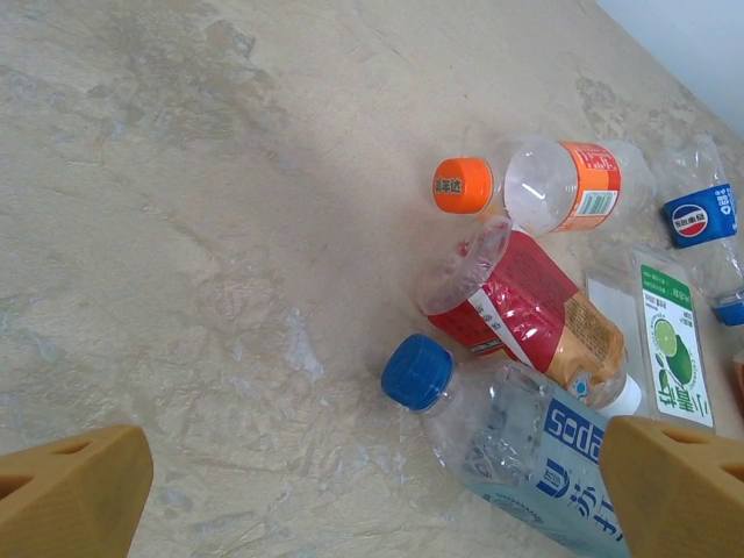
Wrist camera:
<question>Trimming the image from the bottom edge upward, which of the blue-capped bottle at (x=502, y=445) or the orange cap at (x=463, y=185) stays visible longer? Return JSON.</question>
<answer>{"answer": "the orange cap"}</answer>
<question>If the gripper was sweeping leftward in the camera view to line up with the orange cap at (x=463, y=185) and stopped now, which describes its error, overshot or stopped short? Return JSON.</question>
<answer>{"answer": "overshot"}</answer>
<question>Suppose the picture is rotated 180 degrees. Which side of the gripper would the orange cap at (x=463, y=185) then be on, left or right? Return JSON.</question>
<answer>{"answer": "left"}</answer>
